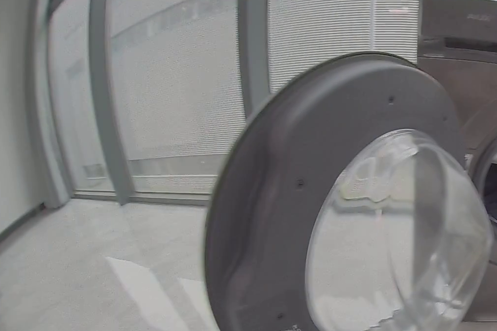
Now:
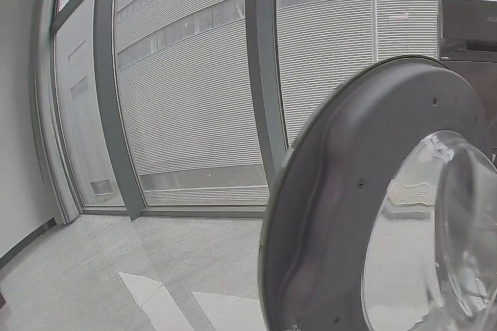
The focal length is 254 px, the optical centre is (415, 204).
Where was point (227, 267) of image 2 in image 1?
hidden
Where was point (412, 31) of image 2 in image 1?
[411, 25]
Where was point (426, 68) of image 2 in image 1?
[384, 65]
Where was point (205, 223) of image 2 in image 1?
[193, 211]
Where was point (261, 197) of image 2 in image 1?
hidden
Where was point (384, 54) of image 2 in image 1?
[375, 48]
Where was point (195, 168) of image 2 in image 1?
[185, 155]
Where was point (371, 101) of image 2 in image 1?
[313, 100]
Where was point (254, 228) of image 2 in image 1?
hidden
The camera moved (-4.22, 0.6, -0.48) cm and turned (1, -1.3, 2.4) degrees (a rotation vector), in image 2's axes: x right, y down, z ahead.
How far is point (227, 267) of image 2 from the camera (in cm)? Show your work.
Same point in image 1: hidden, so can't triangulate
Depth by eye ≈ 95.2 cm
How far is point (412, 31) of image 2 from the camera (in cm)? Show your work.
Same point in image 1: (411, 25)
Lens distortion: too large to triangulate
Depth by eye ≈ 102.6 cm
